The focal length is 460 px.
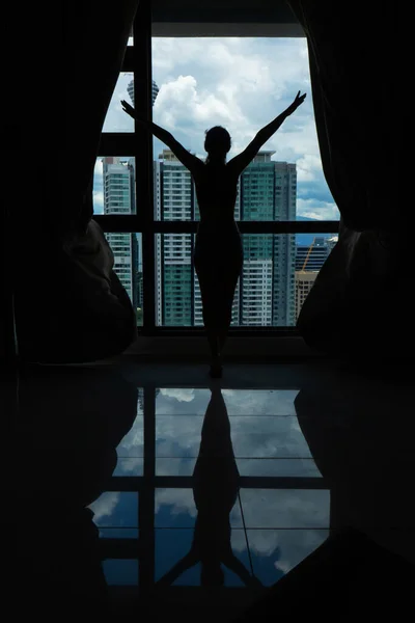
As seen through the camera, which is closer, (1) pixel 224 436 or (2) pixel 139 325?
(1) pixel 224 436

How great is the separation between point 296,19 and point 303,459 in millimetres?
2583

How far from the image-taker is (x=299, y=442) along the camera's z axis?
1.50m

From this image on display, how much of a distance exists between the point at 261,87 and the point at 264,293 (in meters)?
1.30

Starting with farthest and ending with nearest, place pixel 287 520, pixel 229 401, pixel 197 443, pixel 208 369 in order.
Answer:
pixel 208 369, pixel 229 401, pixel 197 443, pixel 287 520

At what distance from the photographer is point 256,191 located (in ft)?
9.86

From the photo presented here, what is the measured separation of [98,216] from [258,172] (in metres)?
1.08

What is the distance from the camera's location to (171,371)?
8.43ft

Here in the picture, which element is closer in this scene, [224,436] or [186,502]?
[186,502]

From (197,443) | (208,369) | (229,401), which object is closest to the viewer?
(197,443)

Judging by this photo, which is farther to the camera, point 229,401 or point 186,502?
point 229,401

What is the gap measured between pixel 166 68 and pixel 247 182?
875 mm

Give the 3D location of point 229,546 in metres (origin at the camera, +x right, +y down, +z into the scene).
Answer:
(0.04, 0.47, 0.92)

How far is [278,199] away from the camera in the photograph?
299 cm

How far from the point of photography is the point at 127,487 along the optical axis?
1.18m

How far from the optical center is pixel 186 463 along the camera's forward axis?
134 cm

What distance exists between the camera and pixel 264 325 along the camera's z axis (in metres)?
3.07

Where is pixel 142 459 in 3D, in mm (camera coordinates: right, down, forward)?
(-193, 441, 1373)

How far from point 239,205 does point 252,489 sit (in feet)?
7.01

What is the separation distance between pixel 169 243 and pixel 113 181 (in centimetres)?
53

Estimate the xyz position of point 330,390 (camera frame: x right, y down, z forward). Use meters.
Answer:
(0.57, 0.37, 2.13)

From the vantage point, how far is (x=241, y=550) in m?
0.91

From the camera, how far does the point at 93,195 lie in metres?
2.62
